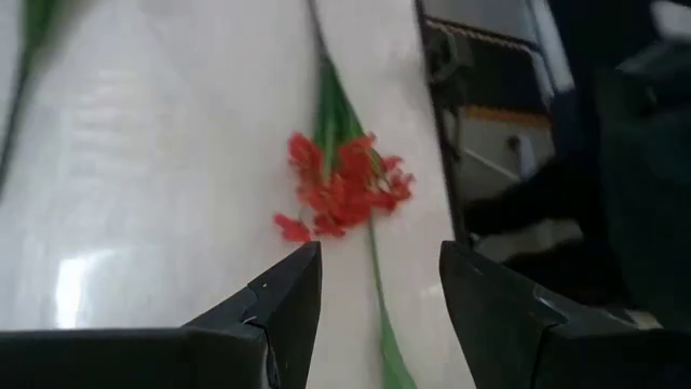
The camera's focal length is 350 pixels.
Input: Give a pixel on the red spray, and its distance along the optical axis in cm.
Output: (x=346, y=186), 29.8 centimeters
Input: Out of pixel (x=111, y=316) and pixel (x=333, y=132), which is closer in?
Output: pixel (x=111, y=316)
